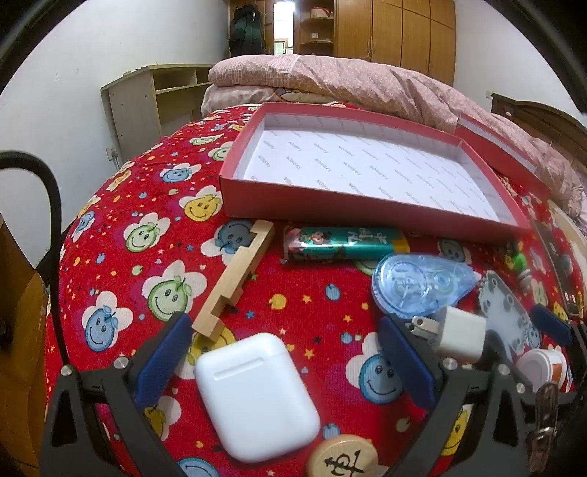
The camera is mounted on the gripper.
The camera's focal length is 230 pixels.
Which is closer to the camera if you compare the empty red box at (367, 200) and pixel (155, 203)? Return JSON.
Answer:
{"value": "empty red box at (367, 200)"}
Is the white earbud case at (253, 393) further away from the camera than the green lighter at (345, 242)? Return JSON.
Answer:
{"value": false}
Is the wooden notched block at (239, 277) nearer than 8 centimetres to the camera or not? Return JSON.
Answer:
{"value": false}
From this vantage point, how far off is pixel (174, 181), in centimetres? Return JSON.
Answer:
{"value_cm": 18.1}
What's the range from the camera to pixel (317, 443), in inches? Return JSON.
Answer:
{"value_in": 2.8}
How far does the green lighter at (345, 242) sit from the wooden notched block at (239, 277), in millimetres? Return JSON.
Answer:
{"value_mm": 63}
